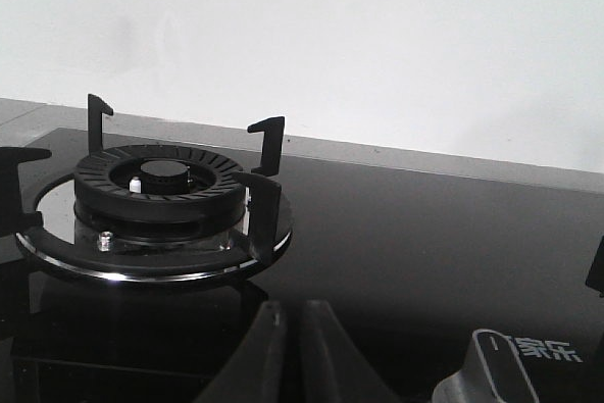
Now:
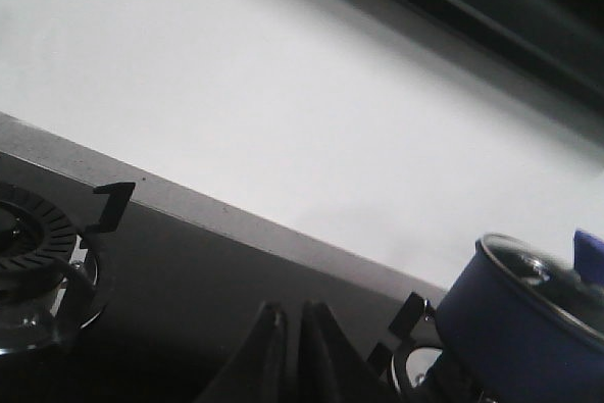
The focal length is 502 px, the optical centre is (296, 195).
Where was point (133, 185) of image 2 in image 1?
[282, 121]
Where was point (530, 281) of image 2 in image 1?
out of view
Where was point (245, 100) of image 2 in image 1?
[366, 28]
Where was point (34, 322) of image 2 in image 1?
[229, 247]
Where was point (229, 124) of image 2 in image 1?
[356, 60]
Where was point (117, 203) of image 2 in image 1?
[273, 139]
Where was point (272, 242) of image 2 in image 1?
[438, 167]
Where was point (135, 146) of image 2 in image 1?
[271, 113]
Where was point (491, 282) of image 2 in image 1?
out of view
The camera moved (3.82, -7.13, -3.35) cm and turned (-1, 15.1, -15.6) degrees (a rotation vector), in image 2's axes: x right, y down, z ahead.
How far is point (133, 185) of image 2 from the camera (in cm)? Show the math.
In image 1: (282, 121)
Lens distortion: small
Without the rotation = (282, 121) rotated by (1, -15.1, 15.6) degrees = (170, 90)
Disparity in y = 90 - 185 = -95 px
Pixels from centre = 90 - 195 = -105 px
Depth = (focal length * move down - pixels from centre * move ahead) / disparity = (502 * (-7.13) - (-105) * (-3.35)) / (-95) = (-3579.26 - 351.75) / (-95) = -3931.01 / (-95) = 41.4 cm
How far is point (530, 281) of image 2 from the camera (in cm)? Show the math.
In image 1: out of view, so can't triangulate
Depth: about 36.6 cm
